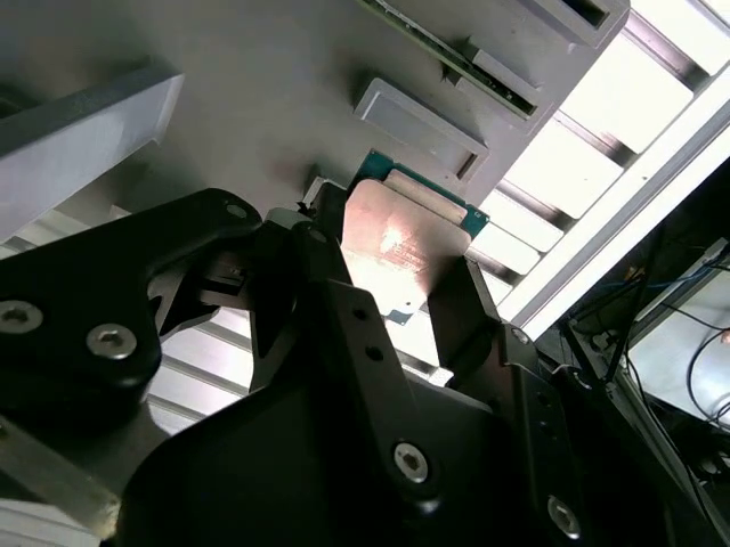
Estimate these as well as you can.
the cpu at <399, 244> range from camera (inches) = 5.7
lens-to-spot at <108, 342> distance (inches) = 2.5
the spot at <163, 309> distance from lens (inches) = 3.7
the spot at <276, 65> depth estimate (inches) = 7.2
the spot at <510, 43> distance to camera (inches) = 7.0
